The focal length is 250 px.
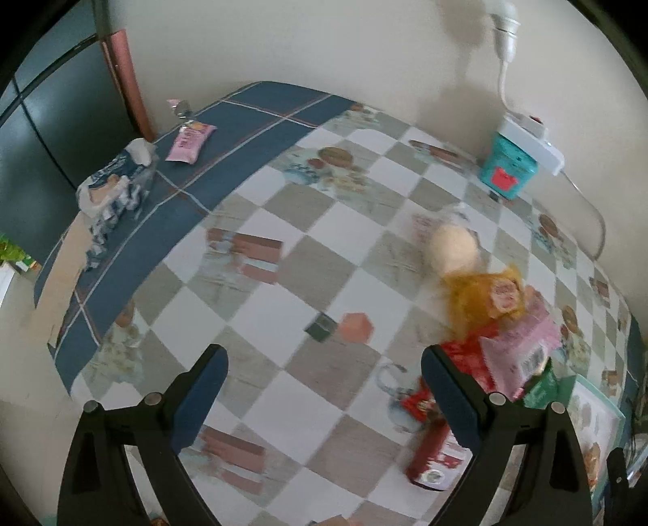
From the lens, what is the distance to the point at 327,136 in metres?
0.342

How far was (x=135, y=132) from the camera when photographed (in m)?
0.862

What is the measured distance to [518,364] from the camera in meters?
0.145

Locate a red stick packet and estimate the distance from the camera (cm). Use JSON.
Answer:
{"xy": [431, 453], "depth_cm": 15.0}

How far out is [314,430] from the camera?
0.592ft

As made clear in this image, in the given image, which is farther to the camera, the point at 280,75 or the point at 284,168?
the point at 280,75

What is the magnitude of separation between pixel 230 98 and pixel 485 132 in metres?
0.518

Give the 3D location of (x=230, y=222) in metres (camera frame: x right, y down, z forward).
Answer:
(-0.105, -0.064, 0.265)

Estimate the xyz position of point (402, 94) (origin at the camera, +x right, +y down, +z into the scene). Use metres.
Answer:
(0.145, -0.336, 0.345)

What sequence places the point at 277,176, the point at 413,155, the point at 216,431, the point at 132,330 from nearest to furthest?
1. the point at 216,431
2. the point at 132,330
3. the point at 277,176
4. the point at 413,155

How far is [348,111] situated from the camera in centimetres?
37.8

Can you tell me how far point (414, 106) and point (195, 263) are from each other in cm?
43.9

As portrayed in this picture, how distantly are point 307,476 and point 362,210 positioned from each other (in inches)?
10.95

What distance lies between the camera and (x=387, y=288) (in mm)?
238

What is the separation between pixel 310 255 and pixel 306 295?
42 mm

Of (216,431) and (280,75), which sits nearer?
(216,431)

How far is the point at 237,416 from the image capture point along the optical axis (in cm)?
18.1

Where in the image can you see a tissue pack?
(118, 182)

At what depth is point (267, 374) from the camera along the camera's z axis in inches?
7.85
